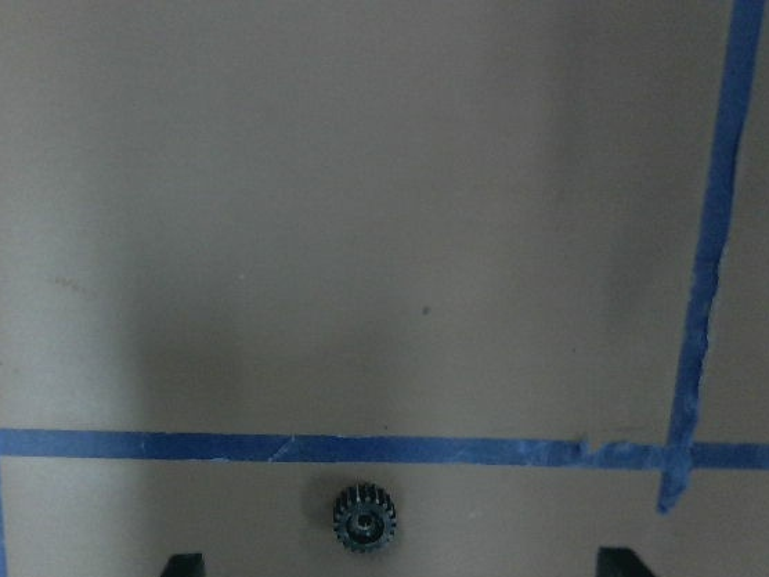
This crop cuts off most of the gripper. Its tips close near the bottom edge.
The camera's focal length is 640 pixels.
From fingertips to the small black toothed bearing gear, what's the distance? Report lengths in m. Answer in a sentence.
The gap is 0.065 m.
